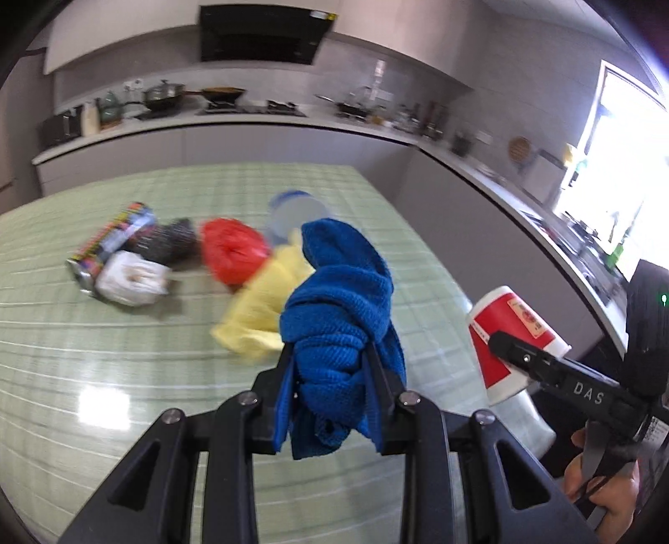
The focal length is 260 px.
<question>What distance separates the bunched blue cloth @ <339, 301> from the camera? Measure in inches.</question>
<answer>Around 4.3 inches.</answer>
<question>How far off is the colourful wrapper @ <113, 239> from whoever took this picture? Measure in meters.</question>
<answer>The depth is 0.207 meters.</answer>
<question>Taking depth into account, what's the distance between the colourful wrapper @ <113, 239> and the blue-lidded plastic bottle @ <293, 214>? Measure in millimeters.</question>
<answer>Straight line: 214 millimeters.</answer>
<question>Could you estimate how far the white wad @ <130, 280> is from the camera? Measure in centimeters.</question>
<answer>The white wad @ <130, 280> sits about 19.4 centimeters away.</answer>
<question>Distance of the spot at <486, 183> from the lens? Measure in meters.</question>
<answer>The spot at <486, 183> sits about 1.210 meters away.</answer>
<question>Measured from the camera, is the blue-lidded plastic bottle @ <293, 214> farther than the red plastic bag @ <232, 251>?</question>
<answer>Yes.</answer>
